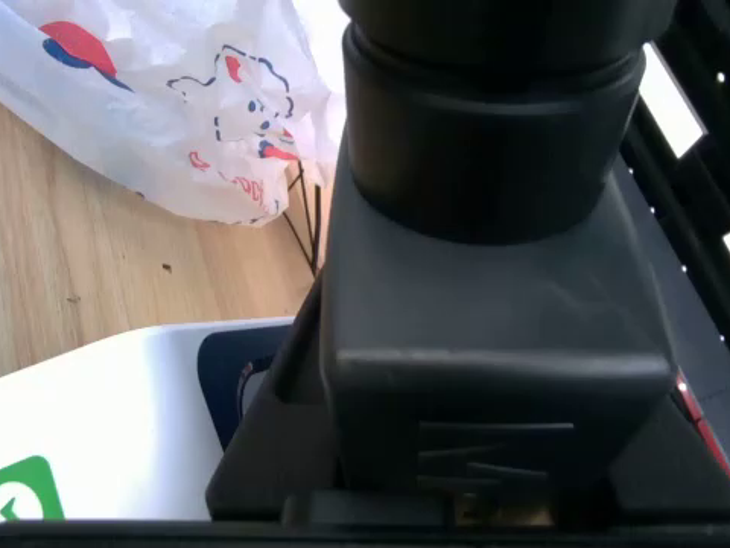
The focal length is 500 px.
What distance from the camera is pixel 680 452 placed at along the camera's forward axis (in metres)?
0.068

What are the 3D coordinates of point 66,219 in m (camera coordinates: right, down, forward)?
(-0.104, -0.019, 0.182)

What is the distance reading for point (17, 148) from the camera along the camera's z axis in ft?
0.573

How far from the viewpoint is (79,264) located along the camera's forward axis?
17.9cm

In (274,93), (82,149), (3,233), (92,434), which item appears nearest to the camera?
(92,434)

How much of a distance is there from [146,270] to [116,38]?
3.57 inches

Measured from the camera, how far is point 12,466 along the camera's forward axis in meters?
0.085

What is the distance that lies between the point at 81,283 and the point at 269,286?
0.175 metres

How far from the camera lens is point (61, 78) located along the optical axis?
163mm

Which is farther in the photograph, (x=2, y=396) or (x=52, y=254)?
(x=52, y=254)

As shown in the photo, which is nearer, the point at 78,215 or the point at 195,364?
the point at 195,364

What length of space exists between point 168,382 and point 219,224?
0.764 feet

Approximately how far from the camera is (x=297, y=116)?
23.6 cm

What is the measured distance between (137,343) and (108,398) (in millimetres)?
11

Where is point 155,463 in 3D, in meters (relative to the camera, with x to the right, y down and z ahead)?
(-0.035, 0.032, 0.087)

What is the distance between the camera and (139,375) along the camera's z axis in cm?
9.1

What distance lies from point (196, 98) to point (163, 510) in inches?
5.86

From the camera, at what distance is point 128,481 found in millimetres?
85

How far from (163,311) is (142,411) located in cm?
13.3

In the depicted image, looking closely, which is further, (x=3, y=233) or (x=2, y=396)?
(x=3, y=233)

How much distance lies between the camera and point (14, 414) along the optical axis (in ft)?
0.285

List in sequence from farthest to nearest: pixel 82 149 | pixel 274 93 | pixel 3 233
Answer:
pixel 274 93 > pixel 82 149 > pixel 3 233

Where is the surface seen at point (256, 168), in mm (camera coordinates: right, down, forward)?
(-54, -52, 252)
